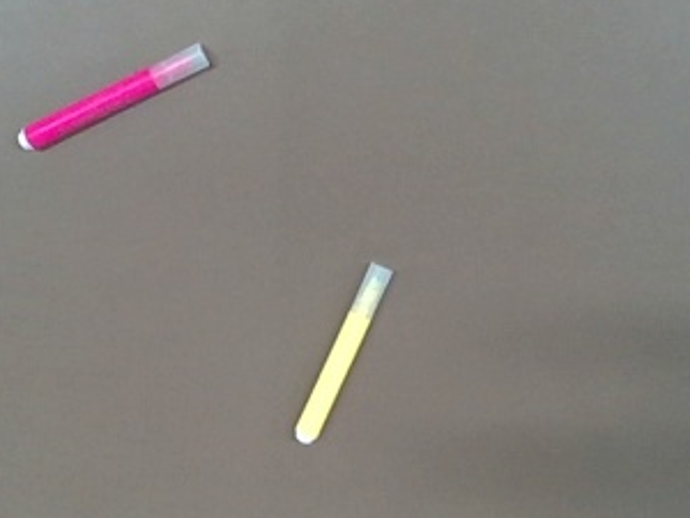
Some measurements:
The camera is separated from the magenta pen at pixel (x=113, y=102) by 566 mm.
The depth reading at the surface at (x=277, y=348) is 601 mm.
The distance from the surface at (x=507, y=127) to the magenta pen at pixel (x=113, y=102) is 251 mm.
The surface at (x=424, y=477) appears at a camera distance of 617 mm.
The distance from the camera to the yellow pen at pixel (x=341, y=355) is 601 mm.
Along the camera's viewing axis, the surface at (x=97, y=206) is 583 mm out.
